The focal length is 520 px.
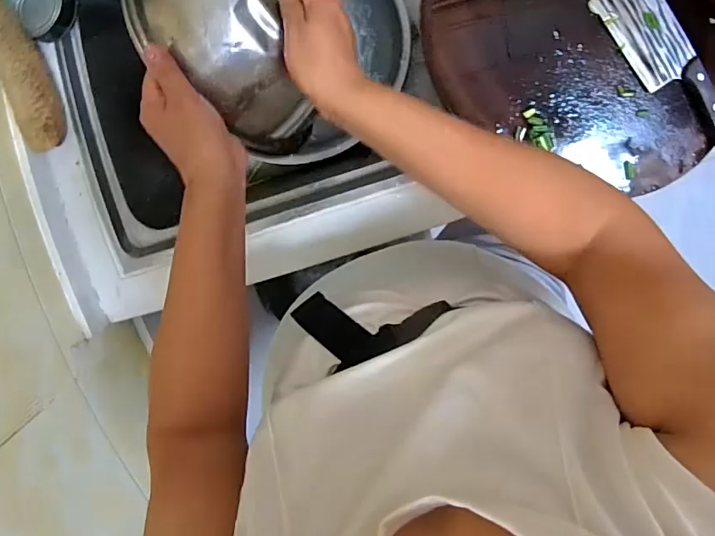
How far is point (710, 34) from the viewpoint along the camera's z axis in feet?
1.45

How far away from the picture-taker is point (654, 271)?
28.2 cm

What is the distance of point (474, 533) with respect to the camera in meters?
0.24

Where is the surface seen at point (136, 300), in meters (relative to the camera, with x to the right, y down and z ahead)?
(-0.295, 0.053, 0.655)

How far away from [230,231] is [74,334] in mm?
343

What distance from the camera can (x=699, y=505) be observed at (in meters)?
0.16

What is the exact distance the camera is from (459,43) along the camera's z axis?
1.600 ft

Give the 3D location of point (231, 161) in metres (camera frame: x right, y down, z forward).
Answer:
(-0.100, -0.081, 0.399)

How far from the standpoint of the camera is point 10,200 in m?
0.53

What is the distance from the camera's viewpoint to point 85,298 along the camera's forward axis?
0.63 meters

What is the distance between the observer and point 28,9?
503mm

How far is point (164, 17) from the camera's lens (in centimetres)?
40.2

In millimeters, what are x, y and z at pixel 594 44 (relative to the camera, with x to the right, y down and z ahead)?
(247, -227, 465)
